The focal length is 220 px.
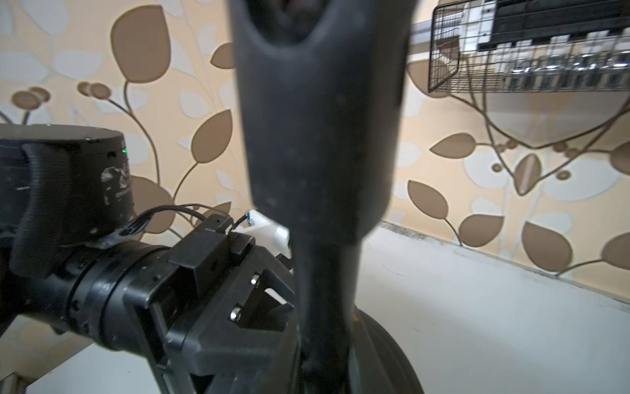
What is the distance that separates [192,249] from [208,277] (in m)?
0.019

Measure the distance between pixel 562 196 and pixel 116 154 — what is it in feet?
1.960

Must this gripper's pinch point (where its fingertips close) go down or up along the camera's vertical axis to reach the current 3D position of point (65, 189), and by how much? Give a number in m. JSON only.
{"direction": "up", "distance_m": 0.052}

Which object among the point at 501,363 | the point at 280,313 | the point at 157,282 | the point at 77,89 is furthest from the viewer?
the point at 77,89

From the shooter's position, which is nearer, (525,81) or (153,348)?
(153,348)

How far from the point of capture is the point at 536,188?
0.392m

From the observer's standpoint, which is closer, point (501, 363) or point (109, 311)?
point (109, 311)

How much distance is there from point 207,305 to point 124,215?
0.088 metres

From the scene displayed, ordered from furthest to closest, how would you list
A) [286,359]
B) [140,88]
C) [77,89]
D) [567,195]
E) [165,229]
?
[165,229] → [140,88] → [77,89] → [567,195] → [286,359]

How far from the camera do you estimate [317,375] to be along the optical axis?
0.200 ft

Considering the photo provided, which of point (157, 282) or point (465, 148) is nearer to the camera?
point (157, 282)

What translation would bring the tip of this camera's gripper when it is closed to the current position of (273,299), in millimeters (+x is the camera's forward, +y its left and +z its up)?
(49, 31, -15)

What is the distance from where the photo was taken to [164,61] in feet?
1.573

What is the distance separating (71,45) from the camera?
386 millimetres

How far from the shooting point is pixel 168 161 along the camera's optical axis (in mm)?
520

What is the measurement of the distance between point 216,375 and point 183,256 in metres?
0.060

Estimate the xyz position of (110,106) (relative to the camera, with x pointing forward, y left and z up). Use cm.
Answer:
(43.4, 41.5, 16.0)

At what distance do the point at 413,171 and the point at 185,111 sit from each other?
557mm

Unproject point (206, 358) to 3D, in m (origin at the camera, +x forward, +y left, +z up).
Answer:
(0.105, 0.054, -0.073)

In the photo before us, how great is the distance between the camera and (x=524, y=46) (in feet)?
0.734

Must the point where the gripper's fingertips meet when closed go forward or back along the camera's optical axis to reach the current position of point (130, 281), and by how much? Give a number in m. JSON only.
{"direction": "forward", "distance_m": 0.026}

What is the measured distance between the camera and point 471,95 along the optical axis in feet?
1.296

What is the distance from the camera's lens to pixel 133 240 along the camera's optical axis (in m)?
0.150

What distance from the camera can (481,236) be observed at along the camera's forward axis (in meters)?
0.477

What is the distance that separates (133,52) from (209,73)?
5.71 inches

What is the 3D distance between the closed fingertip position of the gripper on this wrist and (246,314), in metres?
0.054

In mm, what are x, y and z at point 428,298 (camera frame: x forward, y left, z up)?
(406, -199, -181)
